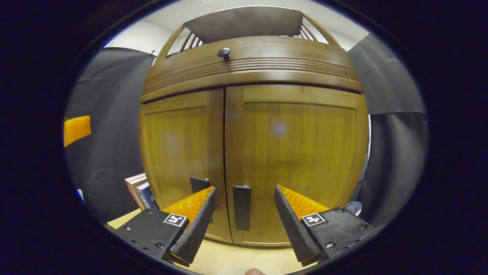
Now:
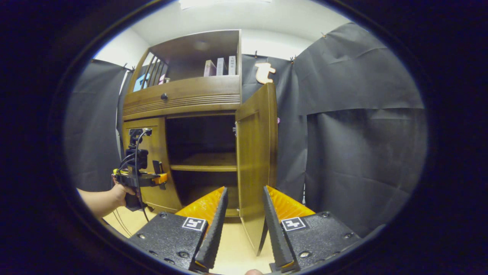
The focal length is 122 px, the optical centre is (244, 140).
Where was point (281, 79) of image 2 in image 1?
hidden
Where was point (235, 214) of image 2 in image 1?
hidden
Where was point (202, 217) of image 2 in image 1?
on the gripper
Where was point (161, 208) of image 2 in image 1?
hidden
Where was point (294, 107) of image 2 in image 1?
hidden
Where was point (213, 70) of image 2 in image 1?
hidden
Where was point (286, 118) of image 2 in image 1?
hidden
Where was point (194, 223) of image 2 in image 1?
on the gripper
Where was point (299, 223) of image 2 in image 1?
on the gripper
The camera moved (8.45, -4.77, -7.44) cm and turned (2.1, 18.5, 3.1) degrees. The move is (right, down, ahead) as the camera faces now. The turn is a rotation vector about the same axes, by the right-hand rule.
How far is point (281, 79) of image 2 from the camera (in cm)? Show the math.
In image 1: hidden, so can't triangulate
Estimated depth ≈ 113.7 cm
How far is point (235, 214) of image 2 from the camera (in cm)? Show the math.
In image 1: hidden, so can't triangulate
Estimated depth ≈ 50.4 cm
